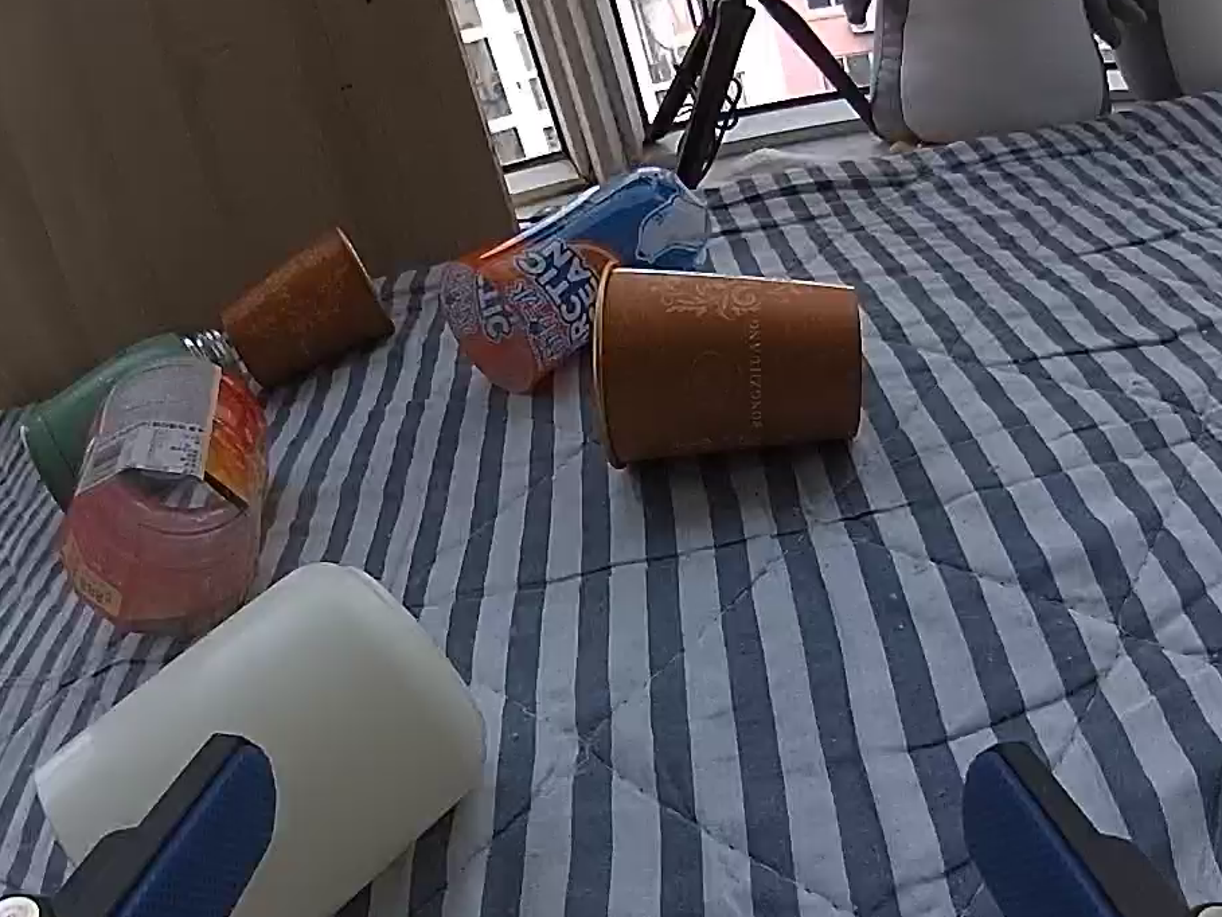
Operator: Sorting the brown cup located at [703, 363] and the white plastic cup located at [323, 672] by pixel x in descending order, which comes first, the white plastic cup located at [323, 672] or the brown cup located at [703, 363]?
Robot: the brown cup
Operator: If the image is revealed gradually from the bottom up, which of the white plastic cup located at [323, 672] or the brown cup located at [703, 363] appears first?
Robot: the white plastic cup
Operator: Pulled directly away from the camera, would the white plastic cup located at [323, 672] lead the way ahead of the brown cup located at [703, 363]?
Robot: no
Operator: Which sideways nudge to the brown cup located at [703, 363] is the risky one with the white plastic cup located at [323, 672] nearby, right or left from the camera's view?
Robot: left
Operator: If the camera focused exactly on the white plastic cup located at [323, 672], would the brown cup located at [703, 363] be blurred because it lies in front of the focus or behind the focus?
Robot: behind the focus
